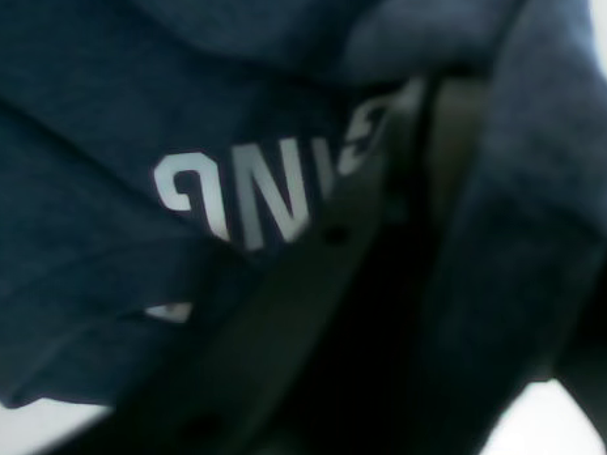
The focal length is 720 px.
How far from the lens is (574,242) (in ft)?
0.261

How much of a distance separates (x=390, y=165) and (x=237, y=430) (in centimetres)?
4.7

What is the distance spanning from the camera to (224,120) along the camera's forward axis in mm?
227

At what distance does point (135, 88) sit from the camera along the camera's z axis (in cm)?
22.4

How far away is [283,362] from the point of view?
0.224 ft

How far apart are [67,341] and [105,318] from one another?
0.012 metres

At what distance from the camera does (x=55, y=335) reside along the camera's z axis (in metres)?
0.224

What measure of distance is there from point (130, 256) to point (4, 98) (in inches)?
2.15

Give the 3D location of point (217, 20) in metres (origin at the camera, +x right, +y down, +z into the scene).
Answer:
(-0.023, -0.060, 0.216)

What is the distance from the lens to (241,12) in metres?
0.215

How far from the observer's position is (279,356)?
7.0 cm

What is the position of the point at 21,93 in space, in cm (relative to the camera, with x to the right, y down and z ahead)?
(-7.4, -3.8, 22.1)

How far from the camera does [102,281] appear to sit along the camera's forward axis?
0.727 ft

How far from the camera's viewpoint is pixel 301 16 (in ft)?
0.706

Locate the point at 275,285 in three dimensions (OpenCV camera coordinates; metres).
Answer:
(-0.002, 0.006, 0.081)

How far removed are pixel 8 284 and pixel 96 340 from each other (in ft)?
0.091
